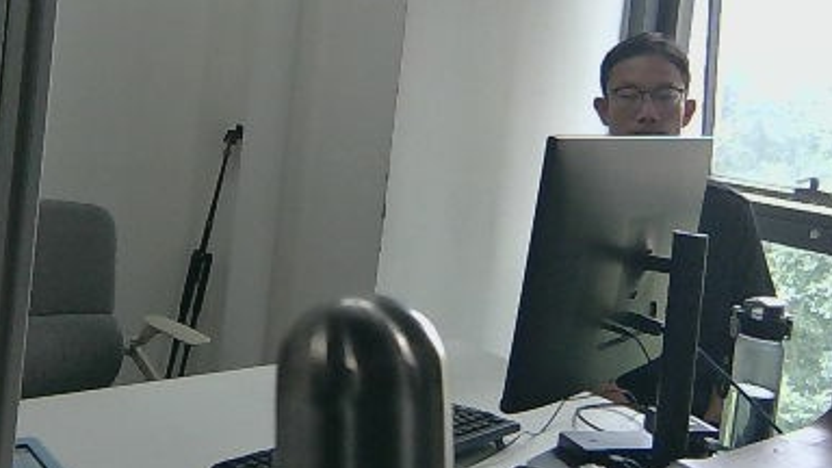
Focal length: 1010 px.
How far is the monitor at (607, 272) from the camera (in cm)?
125.5
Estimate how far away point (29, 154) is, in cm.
59.0
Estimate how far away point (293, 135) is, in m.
2.744
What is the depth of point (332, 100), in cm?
264.7
